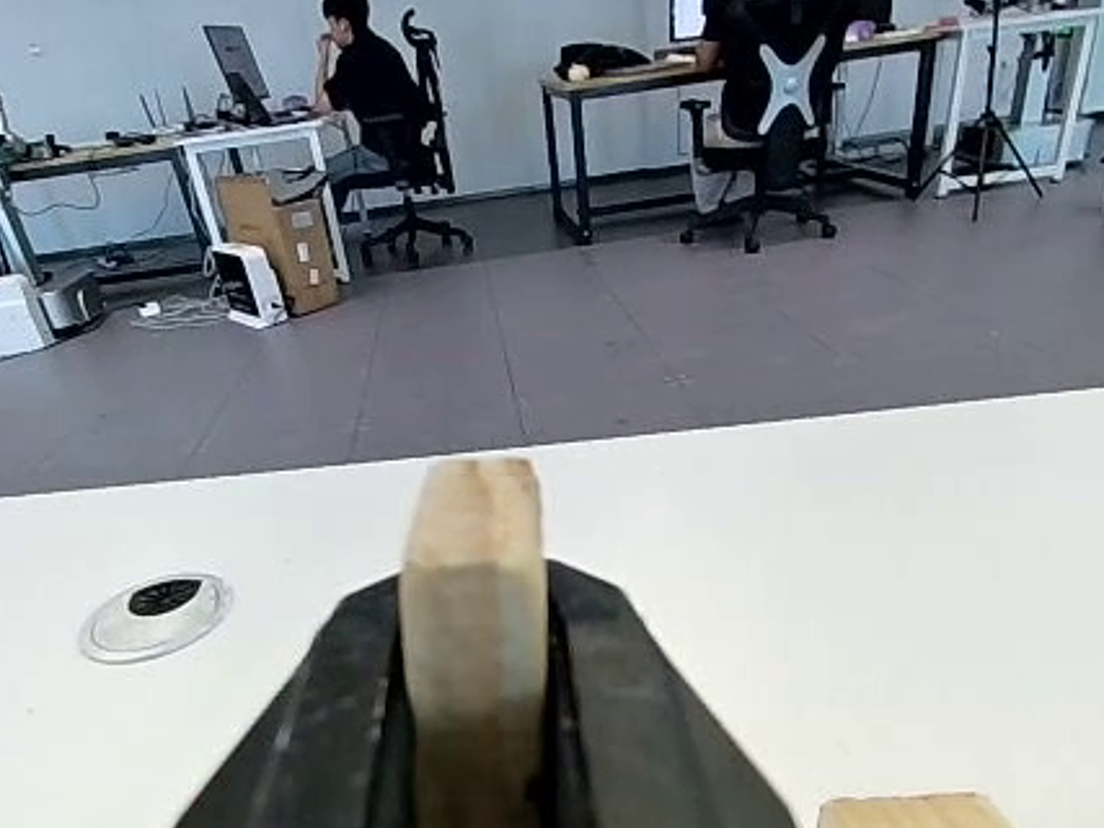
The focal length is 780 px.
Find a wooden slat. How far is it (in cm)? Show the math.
Pixel: (471, 583)
Edge pixels: (417, 758), (539, 758)
Size in the image = 539 − 417 = 122 px
Actual size ≈ 1.1 cm
Distance from the camera = focal length × actual size ÷ size in the image = 780 × 1.1 ÷ 122 = 7.0 cm
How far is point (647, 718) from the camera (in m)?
0.06
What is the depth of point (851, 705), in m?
0.25
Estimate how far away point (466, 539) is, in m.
0.07
